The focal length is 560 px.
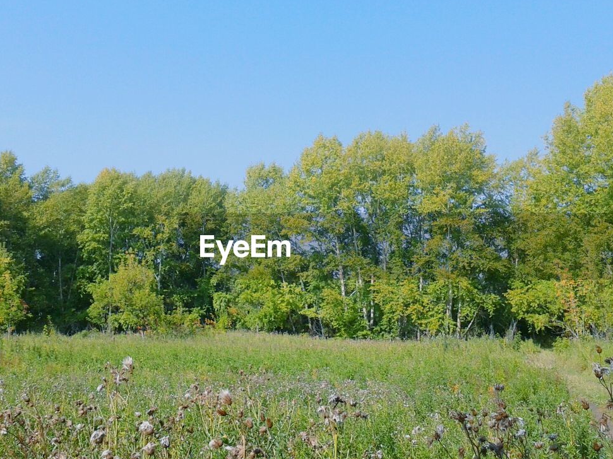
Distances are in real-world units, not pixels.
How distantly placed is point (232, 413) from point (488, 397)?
6.05 metres

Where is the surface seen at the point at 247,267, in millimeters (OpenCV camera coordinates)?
(-3508, 2263, 32810)

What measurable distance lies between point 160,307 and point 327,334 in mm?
10605

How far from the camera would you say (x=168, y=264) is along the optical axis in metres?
35.2

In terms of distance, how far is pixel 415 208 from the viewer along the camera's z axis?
29233mm

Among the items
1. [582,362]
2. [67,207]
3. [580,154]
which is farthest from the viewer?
[67,207]

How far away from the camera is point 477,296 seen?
90.7ft

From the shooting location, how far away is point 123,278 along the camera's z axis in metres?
25.0

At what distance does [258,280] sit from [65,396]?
2352cm

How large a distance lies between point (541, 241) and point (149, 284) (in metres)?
17.6

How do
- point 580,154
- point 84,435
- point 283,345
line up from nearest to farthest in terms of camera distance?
1. point 84,435
2. point 283,345
3. point 580,154

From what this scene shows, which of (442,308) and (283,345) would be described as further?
(442,308)

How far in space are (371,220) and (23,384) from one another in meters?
24.9

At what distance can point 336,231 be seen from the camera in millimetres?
30878

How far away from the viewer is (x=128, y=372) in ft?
10.6

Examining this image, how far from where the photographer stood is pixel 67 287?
1397 inches

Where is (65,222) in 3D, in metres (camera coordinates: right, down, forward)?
(-15.77, -0.42, 36.29)

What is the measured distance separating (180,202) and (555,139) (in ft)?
87.1

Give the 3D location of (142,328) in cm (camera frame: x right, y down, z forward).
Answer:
(-804, 486, 2719)

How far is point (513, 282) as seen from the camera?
27149 millimetres

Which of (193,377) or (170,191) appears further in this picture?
(170,191)

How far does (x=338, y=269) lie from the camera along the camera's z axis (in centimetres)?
3124

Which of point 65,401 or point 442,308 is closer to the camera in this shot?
point 65,401
